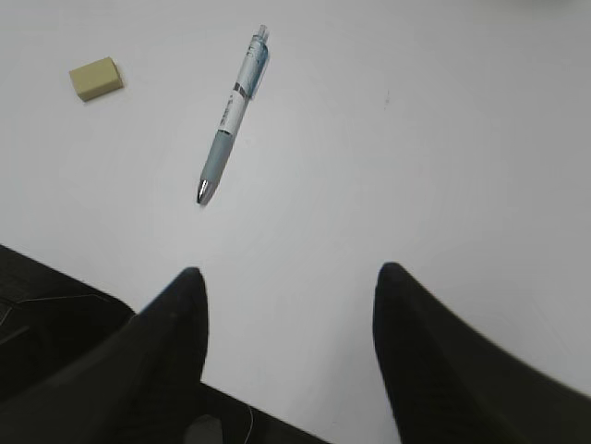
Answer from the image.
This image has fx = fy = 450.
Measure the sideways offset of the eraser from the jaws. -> I'd say 13.8 cm to the left.
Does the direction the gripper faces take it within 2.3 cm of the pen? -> no
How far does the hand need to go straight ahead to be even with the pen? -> That'd be 22.0 cm.
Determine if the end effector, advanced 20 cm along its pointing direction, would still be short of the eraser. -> yes
